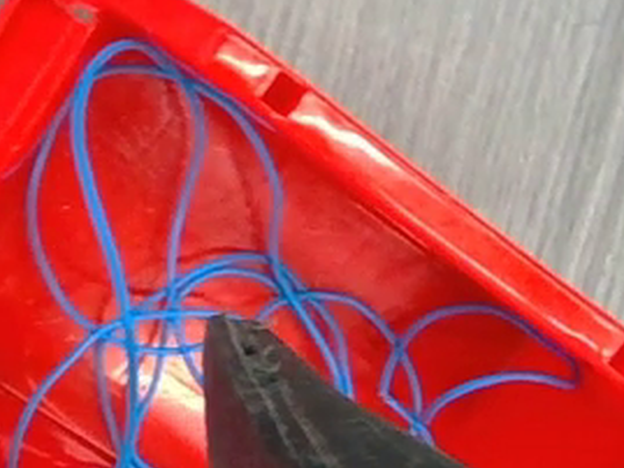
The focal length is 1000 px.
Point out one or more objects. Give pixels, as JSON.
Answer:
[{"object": "blue cable", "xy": [172, 304]}]

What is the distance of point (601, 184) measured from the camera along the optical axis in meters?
0.295

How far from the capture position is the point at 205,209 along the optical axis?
0.879 ft

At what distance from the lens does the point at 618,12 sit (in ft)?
0.933

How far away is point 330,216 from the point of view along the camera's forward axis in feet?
0.904

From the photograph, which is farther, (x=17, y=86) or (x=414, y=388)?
(x=414, y=388)

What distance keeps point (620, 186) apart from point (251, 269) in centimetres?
10.5

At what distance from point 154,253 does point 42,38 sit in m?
0.074

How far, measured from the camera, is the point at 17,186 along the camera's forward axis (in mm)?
253

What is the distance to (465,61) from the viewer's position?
0.913 feet

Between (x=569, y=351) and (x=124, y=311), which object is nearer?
(x=569, y=351)

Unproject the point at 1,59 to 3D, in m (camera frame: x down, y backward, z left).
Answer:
(-0.040, -0.217, 0.070)

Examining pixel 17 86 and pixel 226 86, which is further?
pixel 17 86

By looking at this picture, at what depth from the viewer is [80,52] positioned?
214 mm

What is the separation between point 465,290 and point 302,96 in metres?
0.112

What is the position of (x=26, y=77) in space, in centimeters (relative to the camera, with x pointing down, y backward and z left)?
(-3.5, -21.3, 6.3)

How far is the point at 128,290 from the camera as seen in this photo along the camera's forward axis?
0.878 ft

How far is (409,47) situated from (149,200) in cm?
8.0
